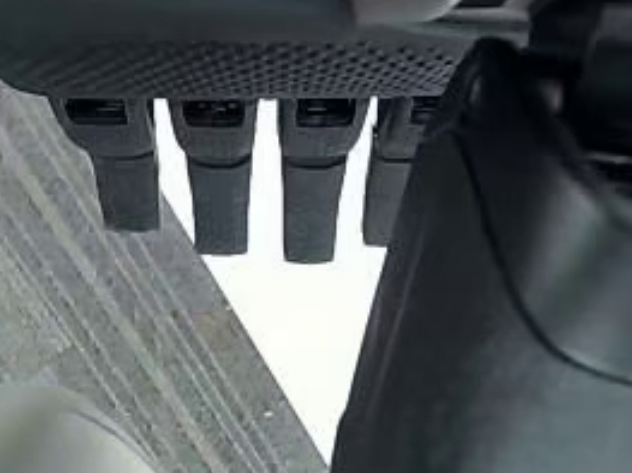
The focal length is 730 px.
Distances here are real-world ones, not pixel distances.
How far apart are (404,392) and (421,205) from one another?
1.7 centimetres

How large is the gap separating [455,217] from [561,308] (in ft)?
0.035

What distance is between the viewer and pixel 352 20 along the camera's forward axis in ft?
0.209

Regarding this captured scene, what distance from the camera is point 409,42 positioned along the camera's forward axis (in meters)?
0.083

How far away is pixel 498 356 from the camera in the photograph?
0.057 meters

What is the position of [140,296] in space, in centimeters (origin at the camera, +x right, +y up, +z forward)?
(-14.7, -5.0, 60.1)

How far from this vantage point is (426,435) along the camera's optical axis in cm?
6.4

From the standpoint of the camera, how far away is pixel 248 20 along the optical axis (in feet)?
0.208

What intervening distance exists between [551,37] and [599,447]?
0.033 metres

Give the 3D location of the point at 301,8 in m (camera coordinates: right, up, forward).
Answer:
(-0.001, 0.019, 0.062)

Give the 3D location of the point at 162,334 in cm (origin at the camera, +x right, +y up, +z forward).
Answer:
(-13.0, -8.3, 60.9)

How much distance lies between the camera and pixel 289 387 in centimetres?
72.1

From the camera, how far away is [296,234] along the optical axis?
0.180 m

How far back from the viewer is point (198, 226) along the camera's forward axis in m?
0.185

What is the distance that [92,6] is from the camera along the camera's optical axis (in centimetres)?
6.1
